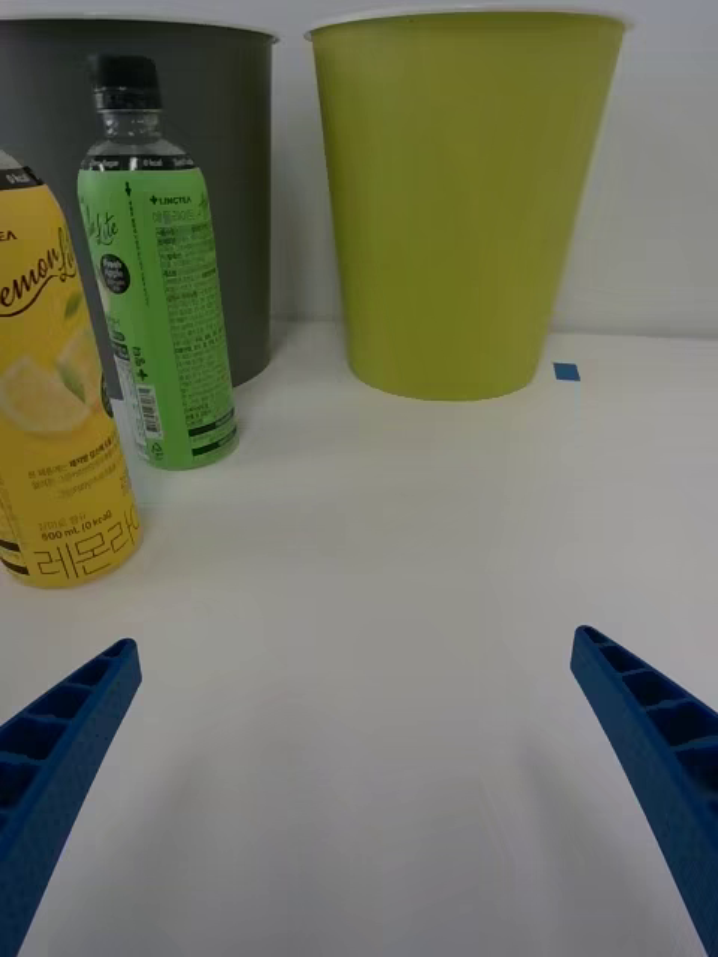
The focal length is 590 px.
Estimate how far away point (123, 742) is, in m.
0.201
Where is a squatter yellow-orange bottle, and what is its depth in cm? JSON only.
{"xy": [62, 435], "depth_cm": 23.3}
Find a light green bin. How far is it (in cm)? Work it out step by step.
Location: (456, 211)
Edge pixels: (468, 12), (468, 399)
Size in pixels = 399 - 12 = 387 px
Real size ≈ 22.8 cm
Depth = focal length × real size / size in pixels = 590 × 22.8 / 387 = 34.8 cm
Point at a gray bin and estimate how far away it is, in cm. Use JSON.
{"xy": [225, 181], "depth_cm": 37.8}
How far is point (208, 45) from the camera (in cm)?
33.0
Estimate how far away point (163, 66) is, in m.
0.321
